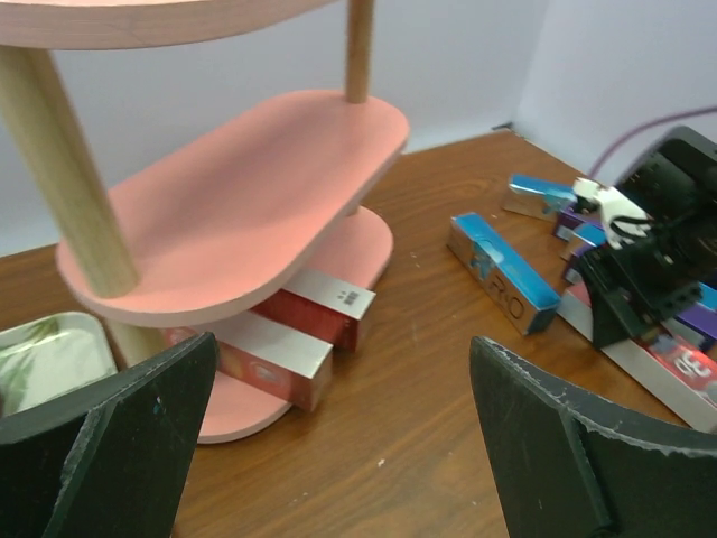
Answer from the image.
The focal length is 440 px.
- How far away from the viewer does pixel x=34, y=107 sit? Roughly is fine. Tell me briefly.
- Approximately 193 mm.
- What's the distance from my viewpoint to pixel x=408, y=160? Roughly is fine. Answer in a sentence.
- It's roughly 819 mm from the lens.
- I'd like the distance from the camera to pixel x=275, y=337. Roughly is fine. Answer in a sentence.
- It's about 394 mm away.
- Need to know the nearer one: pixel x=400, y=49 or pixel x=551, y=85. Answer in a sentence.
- Pixel x=400, y=49 is the nearer one.
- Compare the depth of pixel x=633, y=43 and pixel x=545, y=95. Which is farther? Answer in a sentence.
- Pixel x=545, y=95 is farther.
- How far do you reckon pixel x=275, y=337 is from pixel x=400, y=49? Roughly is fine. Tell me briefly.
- roughly 569 mm
